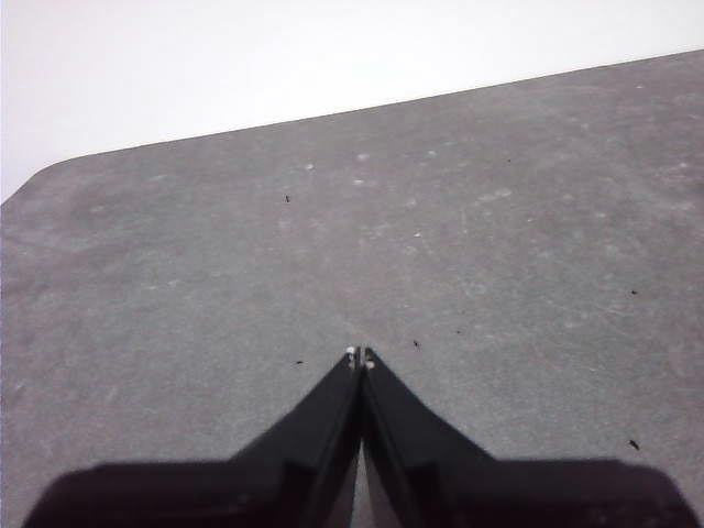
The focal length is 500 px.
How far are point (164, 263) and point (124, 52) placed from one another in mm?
391

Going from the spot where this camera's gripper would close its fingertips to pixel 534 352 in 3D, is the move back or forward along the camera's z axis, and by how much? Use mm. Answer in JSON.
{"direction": "forward", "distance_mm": 162}

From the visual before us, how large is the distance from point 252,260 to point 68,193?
33.5cm

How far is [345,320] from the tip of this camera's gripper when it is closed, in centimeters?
20.9

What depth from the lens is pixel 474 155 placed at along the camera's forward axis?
556mm

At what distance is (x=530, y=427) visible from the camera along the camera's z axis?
25.2 centimetres

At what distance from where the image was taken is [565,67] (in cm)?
77.9

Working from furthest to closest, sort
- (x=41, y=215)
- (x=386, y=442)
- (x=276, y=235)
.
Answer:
(x=41, y=215)
(x=276, y=235)
(x=386, y=442)

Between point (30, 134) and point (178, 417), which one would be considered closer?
point (178, 417)

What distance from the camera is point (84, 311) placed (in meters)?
0.39

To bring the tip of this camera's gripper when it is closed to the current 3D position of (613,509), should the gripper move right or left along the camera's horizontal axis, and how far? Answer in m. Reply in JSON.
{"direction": "right", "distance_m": 0.027}

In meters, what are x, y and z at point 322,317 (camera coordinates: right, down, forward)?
(-0.026, 0.037, 0.347)

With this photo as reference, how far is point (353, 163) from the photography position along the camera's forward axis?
582mm

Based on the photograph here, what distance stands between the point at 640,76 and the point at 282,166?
20.83 inches

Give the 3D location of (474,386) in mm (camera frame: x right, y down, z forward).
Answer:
(64, 68, 279)

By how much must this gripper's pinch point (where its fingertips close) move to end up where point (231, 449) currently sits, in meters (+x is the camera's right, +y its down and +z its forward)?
(-0.068, 0.071, 0.132)

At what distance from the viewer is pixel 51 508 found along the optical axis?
52 mm

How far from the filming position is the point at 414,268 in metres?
0.38

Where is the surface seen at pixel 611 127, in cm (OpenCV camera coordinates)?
(28.7, -15.8, 57.5)

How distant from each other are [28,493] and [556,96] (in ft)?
2.34

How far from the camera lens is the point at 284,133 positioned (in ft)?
2.32

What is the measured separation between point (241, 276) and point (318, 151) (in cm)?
27.5

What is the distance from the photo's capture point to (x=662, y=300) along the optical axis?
31.7 centimetres

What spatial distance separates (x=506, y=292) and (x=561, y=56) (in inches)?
22.87

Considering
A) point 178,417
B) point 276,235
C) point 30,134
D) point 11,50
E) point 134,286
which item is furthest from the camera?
point 30,134

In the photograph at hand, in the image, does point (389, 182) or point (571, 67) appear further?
point (571, 67)
